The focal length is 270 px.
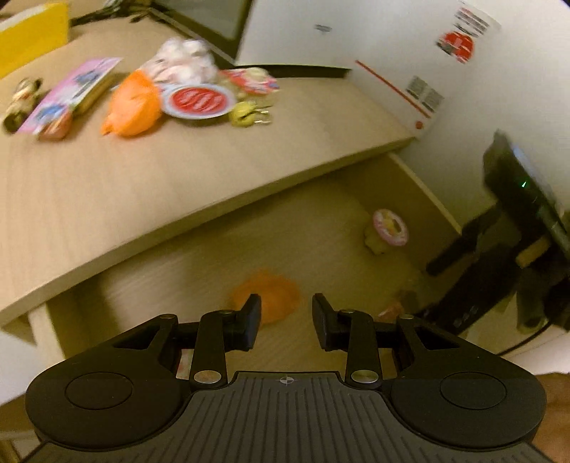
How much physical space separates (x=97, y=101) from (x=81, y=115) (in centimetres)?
2.4

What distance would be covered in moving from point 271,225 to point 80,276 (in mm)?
228

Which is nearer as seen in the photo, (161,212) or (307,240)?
(161,212)

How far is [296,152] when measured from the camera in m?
0.207

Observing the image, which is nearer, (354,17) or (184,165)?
(184,165)

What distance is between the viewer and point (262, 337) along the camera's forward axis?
0.242 meters

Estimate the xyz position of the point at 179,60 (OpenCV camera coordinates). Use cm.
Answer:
(-9.2, -15.3, 18.3)

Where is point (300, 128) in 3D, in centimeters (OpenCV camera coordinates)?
(1.4, -9.7, 22.9)

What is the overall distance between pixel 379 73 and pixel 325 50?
9.4 cm

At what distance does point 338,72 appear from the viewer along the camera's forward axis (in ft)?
1.104

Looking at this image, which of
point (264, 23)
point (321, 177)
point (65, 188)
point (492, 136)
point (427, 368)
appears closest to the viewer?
point (427, 368)

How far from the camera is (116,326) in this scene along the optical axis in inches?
7.76

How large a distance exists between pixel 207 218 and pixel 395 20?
1.193 feet

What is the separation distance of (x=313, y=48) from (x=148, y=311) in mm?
341

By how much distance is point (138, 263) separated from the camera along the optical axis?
0.777 feet

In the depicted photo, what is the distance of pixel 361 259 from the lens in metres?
0.333

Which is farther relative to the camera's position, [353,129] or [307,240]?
[307,240]

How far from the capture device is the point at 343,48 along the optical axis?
0.968ft

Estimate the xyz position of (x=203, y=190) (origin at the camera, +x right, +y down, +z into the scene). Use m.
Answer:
(-0.050, -0.028, 0.157)

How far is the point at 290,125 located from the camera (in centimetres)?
22.6

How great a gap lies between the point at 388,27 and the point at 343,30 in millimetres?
77

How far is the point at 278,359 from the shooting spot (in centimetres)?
23.5

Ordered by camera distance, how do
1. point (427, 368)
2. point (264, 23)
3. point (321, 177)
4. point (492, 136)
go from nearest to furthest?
point (427, 368) < point (264, 23) < point (492, 136) < point (321, 177)
